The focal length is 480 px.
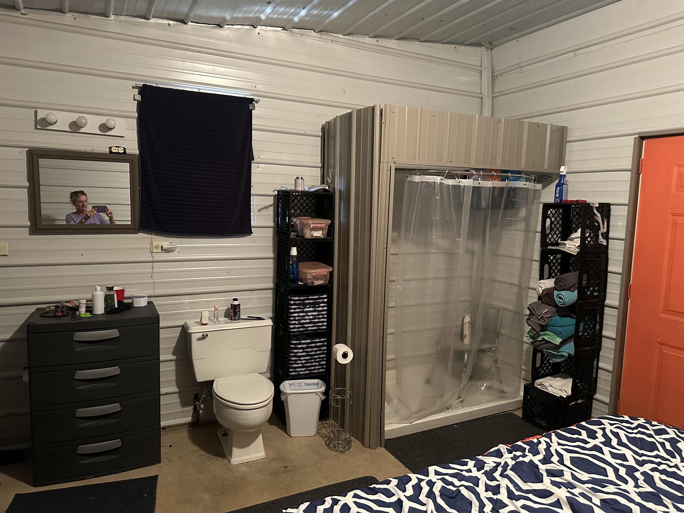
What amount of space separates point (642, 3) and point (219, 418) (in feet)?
12.1

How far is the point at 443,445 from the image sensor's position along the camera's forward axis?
319cm

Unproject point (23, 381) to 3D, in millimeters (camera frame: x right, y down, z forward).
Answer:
(-1962, 768, 2939)

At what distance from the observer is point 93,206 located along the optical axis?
304cm

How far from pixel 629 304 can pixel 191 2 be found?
3.36m

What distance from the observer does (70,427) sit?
271 cm

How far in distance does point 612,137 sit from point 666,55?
1.81 ft

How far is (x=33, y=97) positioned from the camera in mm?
2867

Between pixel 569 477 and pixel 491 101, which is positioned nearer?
pixel 569 477

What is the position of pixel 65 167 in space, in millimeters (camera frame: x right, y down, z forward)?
(-1707, -549, 2949)

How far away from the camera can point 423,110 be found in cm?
309

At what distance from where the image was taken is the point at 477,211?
342cm

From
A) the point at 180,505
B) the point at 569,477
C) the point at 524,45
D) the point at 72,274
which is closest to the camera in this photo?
the point at 569,477

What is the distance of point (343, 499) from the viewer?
1670mm

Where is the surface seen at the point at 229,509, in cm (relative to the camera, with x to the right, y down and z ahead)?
(-59, 134, 252)

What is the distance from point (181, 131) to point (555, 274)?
2.85 m

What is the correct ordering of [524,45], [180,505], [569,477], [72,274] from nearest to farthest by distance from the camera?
[569,477] < [180,505] < [72,274] < [524,45]

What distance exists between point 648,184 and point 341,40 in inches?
92.8

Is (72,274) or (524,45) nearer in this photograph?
(72,274)

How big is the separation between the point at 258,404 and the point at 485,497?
5.01 ft

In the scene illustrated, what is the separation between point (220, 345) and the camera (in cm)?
323

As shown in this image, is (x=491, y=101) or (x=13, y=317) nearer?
(x=13, y=317)

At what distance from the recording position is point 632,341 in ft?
10.4
